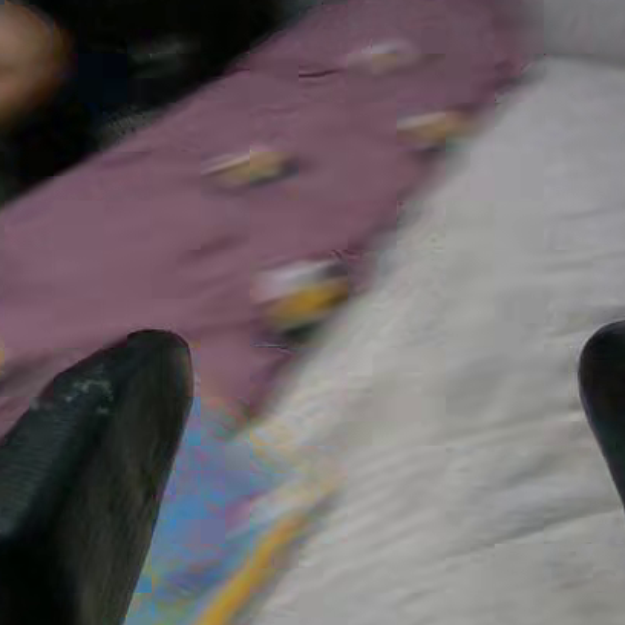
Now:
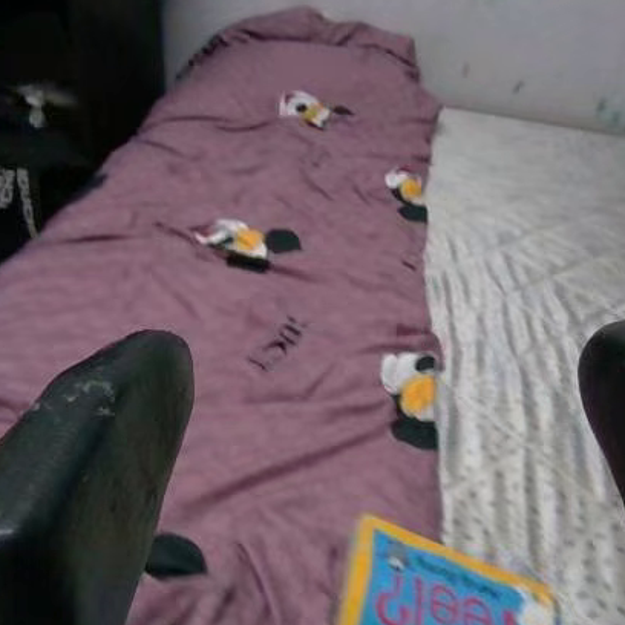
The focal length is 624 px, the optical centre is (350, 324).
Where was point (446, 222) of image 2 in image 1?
[472, 166]
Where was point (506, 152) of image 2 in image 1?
[596, 102]
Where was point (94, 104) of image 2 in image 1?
[202, 52]
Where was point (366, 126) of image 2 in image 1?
[430, 72]
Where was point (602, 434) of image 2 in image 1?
on the gripper
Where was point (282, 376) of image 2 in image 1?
[201, 273]
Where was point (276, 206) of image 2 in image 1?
[299, 138]
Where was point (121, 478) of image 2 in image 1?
on the gripper
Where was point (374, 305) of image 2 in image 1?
[328, 227]
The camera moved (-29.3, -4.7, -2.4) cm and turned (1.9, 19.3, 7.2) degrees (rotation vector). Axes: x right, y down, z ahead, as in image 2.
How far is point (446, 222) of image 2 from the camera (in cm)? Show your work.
Same point in image 1: (472, 166)
Lens distortion: small
With the camera's turn undone = (472, 166) rotated by (-1.9, -19.3, -7.2) degrees = (241, 188)
Shift in x = 241 - 446 = -205 px
Pixels from centre = 241 - 350 = -109 px
Depth = (focal length * move right - pixels from centre * move ahead) / shift = (624 * (-29.3) - (-109) * (-2.4)) / (-205) = (-18283.2 - 261.6) / (-205) = -18544.8 / (-205) = 90.5 cm
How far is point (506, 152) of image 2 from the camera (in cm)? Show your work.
Same point in image 1: (596, 102)
Lens distortion: small
With the camera's turn undone = (596, 102) rotated by (-1.9, -19.3, -7.2) degrees = (348, 124)
Shift in x = 348 - 506 = -158 px
Pixels from centre = 348 - 350 = -2 px
Depth = (focal length * move right - pixels from centre * move ahead) / shift = (624 * (-29.3) - (-2) * (-2.4)) / (-158) = (-18283.2 - 4.8) / (-158) = -18288 / (-158) = 115.7 cm
